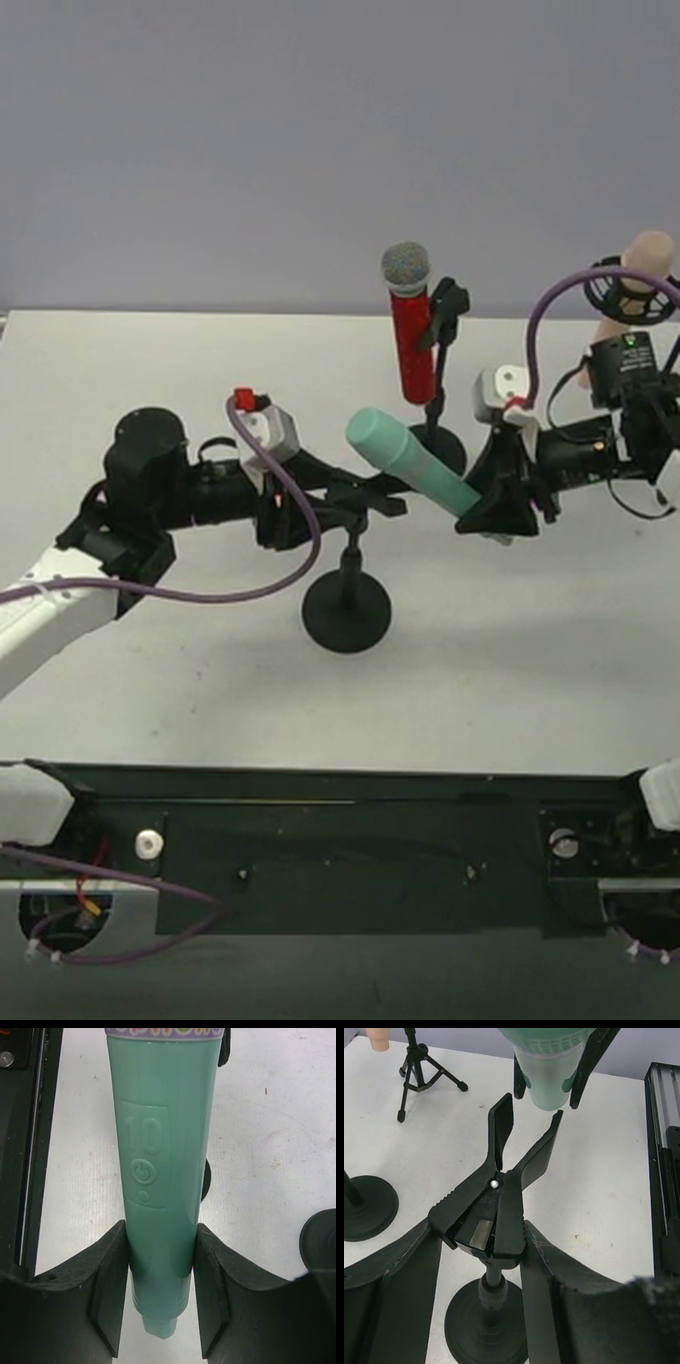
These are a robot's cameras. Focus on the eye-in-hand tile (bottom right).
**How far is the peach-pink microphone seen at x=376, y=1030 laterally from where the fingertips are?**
154 mm left

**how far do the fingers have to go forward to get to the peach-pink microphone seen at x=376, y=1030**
330 mm

